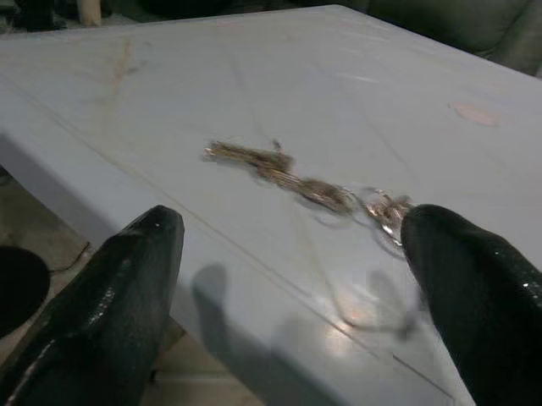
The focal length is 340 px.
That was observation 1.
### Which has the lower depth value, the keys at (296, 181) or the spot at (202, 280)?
the spot at (202, 280)

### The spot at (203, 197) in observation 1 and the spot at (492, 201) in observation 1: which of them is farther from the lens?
the spot at (492, 201) in observation 1

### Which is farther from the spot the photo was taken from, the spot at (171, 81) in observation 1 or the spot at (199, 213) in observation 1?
the spot at (171, 81) in observation 1

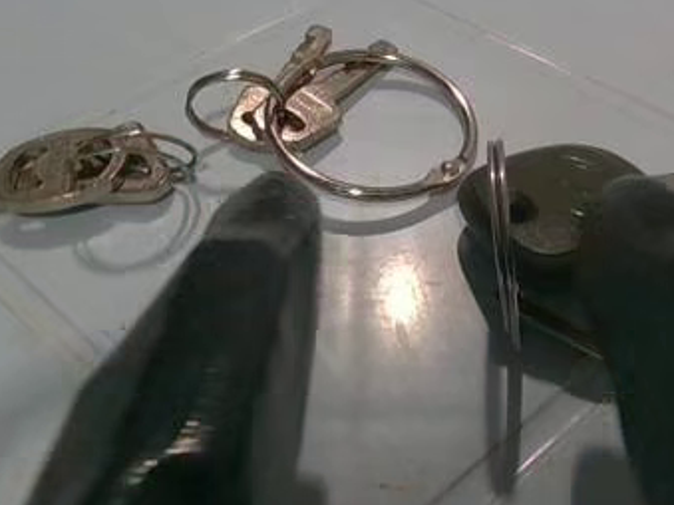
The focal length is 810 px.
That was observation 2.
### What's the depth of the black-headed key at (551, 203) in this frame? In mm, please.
122 millimeters

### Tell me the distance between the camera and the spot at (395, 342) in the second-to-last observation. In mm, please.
152 millimeters

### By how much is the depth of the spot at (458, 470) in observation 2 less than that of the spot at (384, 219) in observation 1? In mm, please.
106 millimeters

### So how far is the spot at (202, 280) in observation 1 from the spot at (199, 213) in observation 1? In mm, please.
45 millimeters

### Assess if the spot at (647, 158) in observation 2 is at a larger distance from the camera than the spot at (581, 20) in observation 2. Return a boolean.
false

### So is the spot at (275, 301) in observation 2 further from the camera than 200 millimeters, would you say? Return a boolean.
false

